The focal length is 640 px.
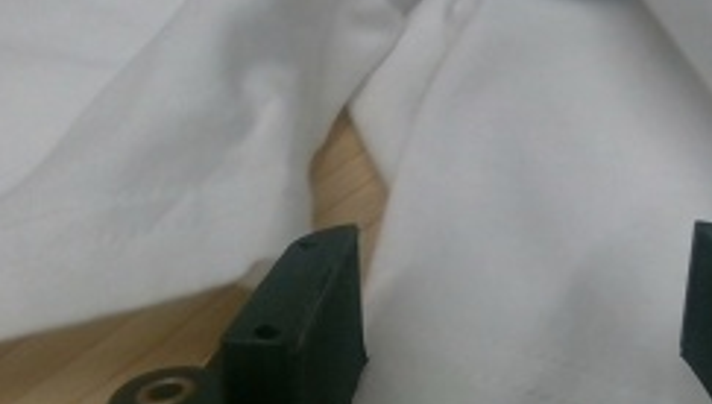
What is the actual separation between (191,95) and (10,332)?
0.189 ft

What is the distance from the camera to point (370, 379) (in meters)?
0.124

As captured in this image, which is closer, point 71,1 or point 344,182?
point 344,182

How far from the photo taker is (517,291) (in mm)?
128

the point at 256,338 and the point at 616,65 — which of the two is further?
the point at 616,65

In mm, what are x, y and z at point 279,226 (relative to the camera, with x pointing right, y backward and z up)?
(-14, -123, -5)

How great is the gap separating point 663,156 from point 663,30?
0.144ft

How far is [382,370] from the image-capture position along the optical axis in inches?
4.86

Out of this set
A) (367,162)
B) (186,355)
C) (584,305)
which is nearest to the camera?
(584,305)

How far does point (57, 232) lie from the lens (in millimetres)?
116

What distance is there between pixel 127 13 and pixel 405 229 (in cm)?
10.3

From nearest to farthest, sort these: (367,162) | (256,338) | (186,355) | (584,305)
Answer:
(256,338)
(584,305)
(186,355)
(367,162)

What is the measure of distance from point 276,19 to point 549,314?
0.092 m

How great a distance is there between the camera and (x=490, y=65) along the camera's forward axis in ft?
0.504

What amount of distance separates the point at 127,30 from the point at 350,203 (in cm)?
8.1

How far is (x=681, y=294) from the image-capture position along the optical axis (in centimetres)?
10.5

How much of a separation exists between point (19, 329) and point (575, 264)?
108 mm

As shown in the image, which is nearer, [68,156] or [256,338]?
[256,338]

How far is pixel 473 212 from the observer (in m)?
0.137

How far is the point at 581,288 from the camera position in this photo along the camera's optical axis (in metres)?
0.115

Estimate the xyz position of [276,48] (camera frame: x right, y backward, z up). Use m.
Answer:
(-0.018, -0.156, 0.036)

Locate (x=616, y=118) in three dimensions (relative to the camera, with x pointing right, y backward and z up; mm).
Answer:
(59, -138, 19)

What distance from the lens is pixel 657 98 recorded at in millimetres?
140
